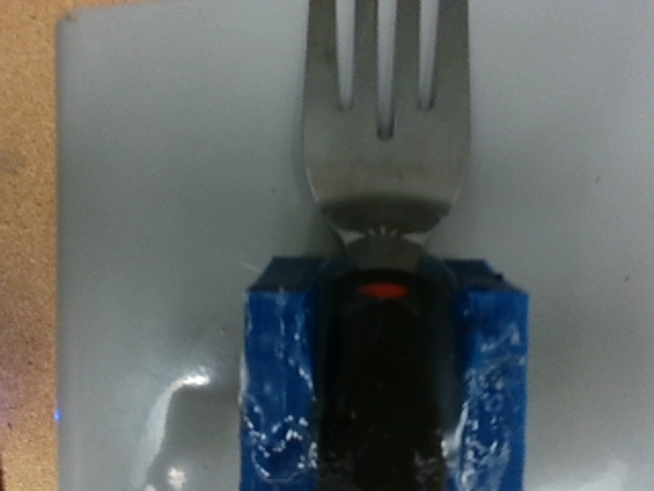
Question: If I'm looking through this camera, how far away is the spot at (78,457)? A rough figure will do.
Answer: Around 0.15 metres.

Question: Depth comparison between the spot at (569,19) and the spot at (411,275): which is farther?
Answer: The spot at (569,19).

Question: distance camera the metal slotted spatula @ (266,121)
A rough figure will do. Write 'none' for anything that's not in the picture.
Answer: none

